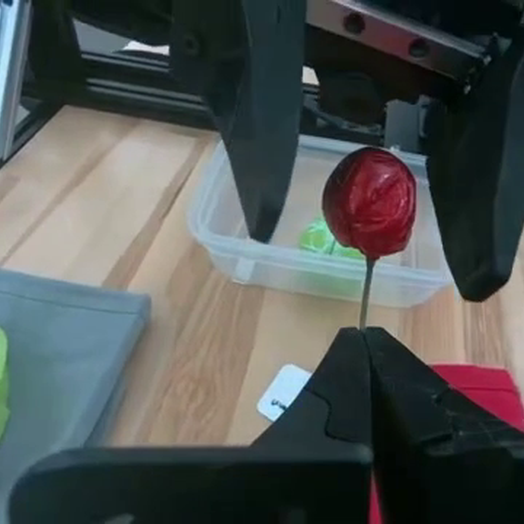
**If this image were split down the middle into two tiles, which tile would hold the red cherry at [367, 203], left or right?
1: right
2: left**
1

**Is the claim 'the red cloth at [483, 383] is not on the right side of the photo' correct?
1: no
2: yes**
1

